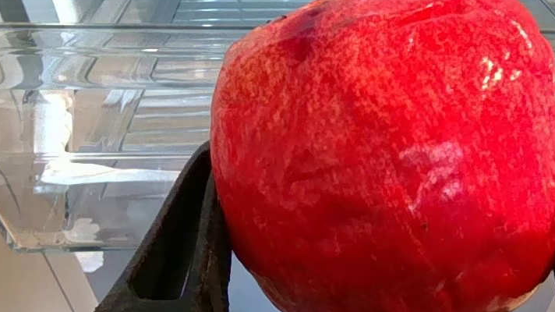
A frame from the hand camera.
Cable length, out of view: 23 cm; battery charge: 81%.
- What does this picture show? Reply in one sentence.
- A dark gripper is next to a large round fruit, with something clear and glassy behind it.
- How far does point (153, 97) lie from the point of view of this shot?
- about 28.2 cm
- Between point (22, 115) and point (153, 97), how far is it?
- about 6.8 cm
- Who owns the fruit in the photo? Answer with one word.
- Unknown
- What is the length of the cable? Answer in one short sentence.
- The cable is 23 cm long.
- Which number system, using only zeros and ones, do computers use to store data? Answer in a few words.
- The binary system
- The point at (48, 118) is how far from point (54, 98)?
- about 1.4 cm
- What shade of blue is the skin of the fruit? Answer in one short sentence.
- The fruit's skin isn't blue; it is red.
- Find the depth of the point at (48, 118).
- about 28.6 cm
